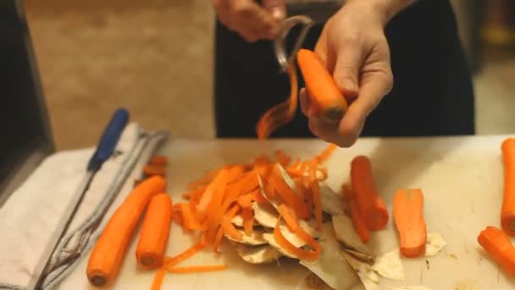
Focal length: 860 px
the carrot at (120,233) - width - 3.3 centimetres
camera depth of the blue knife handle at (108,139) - 124.9 centimetres
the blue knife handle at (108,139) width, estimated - 2.4 centimetres
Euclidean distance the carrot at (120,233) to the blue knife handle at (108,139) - 22.1 centimetres
